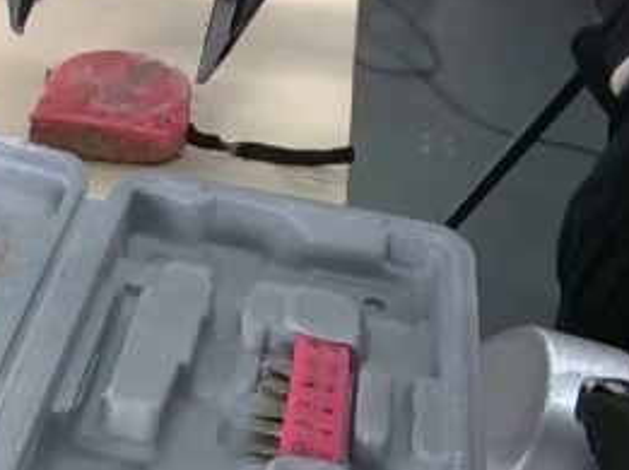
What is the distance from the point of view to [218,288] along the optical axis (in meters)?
0.30

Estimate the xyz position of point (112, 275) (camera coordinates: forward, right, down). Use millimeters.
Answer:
(285, -62, 13)

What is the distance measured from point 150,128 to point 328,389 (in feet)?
0.46

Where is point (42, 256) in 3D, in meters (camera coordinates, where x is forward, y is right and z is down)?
(0.280, -0.082, 0.007)

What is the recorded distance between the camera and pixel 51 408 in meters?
0.24

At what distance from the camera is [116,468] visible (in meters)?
0.23

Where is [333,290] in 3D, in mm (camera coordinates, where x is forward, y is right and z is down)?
(309, 5, 19)

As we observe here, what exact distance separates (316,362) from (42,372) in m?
0.08

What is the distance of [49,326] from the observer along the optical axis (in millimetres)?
256

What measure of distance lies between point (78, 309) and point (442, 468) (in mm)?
108

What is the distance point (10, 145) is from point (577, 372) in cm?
22.0

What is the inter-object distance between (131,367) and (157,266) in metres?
0.05

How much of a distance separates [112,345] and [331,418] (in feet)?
0.21

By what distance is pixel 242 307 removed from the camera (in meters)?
0.29

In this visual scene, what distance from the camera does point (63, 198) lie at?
308 millimetres

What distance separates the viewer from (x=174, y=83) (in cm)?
37.6

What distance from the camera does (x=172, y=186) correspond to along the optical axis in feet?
1.03

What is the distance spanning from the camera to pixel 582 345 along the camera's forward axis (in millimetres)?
376
